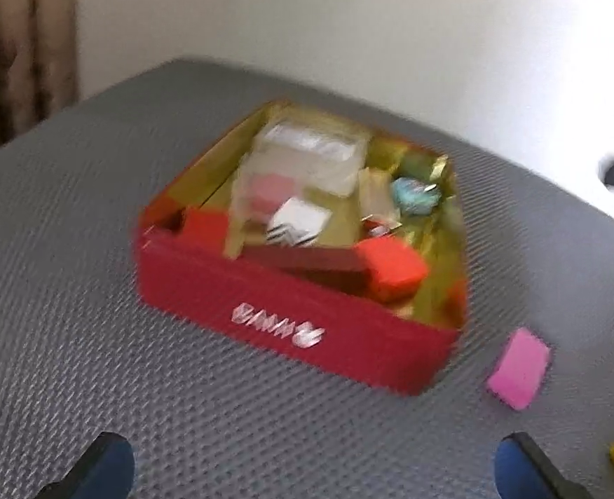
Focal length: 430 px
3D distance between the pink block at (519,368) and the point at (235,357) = 16.9 centimeters
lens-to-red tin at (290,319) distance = 20.8 centimeters
